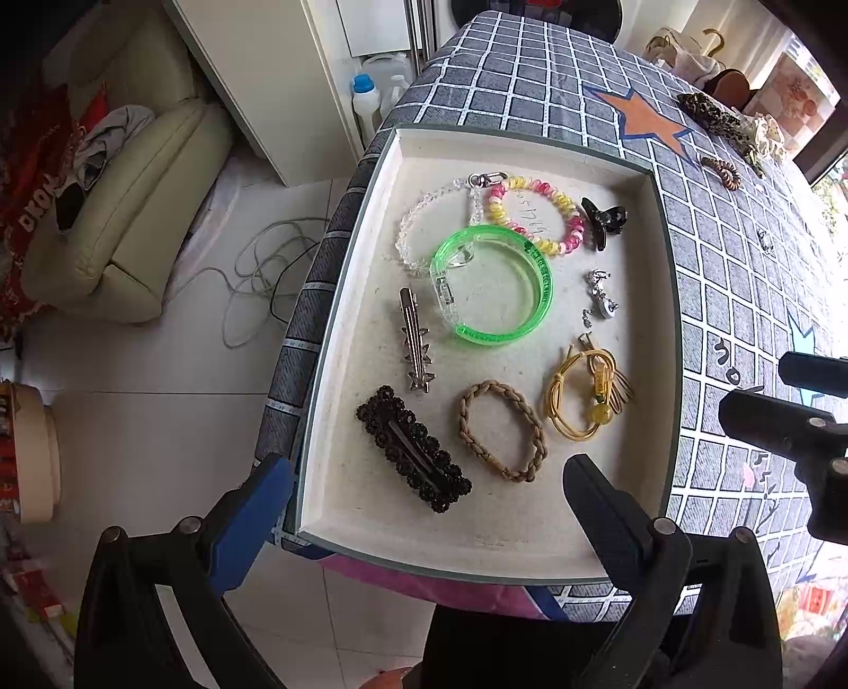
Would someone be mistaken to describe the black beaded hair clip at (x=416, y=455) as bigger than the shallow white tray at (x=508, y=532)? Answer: Yes
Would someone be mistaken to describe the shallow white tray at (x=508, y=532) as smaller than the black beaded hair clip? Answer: Yes
